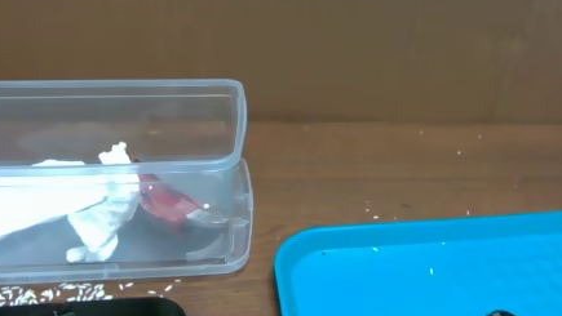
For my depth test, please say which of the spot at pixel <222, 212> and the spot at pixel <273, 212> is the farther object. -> The more distant is the spot at pixel <273, 212>.
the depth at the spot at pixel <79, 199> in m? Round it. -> Around 0.30 m.
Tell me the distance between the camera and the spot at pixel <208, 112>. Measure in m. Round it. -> 0.47 m or so.
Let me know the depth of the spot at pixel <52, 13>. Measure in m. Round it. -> It's roughly 0.56 m from the lens.
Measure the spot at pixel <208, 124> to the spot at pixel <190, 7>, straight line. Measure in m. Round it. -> About 0.17 m apart.
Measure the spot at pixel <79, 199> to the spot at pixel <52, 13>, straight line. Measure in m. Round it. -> 0.38 m
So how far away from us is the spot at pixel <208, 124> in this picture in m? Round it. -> Depth: 0.48 m.
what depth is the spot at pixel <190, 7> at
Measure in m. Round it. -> That's 0.55 m.
